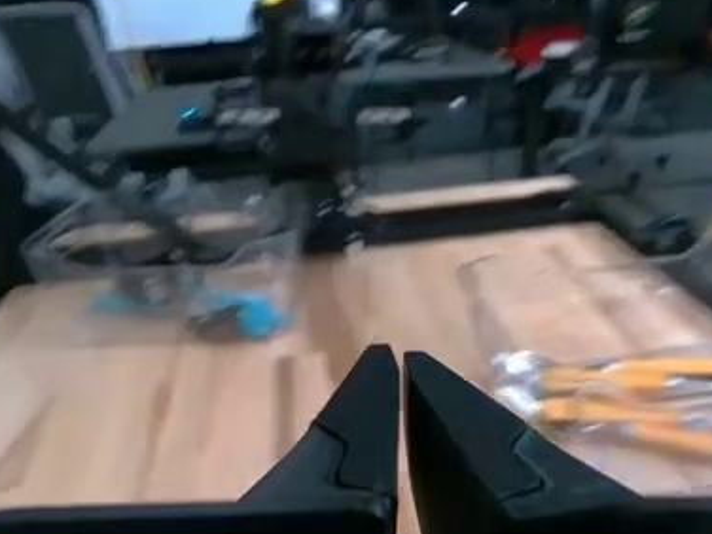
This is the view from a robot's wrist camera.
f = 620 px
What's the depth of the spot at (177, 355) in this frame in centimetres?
57.1
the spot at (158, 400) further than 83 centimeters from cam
no
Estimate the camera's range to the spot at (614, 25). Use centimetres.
214.2
